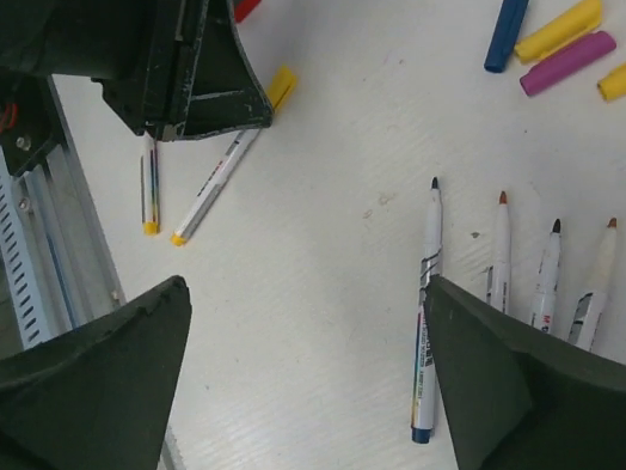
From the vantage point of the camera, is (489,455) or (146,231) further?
(146,231)

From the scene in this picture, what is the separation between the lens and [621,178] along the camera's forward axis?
0.213m

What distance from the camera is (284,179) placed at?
296mm

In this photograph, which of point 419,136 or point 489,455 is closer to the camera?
point 489,455

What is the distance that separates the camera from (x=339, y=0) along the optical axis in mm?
297

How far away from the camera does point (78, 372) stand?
81 millimetres

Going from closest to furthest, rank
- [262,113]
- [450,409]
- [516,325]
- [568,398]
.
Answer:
[568,398]
[516,325]
[450,409]
[262,113]

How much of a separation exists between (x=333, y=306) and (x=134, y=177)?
19.4 centimetres

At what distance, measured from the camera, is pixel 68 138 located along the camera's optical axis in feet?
1.329

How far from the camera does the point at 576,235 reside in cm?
21.8

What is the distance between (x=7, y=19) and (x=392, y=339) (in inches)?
8.32

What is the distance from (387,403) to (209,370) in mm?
119

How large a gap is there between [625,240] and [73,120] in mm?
414

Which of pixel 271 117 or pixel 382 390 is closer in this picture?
pixel 382 390

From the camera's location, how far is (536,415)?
8.1 centimetres

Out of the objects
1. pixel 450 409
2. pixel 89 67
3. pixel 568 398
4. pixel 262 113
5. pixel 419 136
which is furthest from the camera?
pixel 262 113

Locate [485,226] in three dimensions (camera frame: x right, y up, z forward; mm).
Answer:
(88, 4, 237)

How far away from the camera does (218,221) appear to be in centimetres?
31.5

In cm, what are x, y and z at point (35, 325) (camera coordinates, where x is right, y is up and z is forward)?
(-23.2, -7.6, 38.6)

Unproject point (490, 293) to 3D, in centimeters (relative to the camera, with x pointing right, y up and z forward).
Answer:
(8.6, -2.8, 22.5)

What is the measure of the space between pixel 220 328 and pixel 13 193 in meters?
0.271

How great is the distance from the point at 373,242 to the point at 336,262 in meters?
0.025

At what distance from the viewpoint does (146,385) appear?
114mm
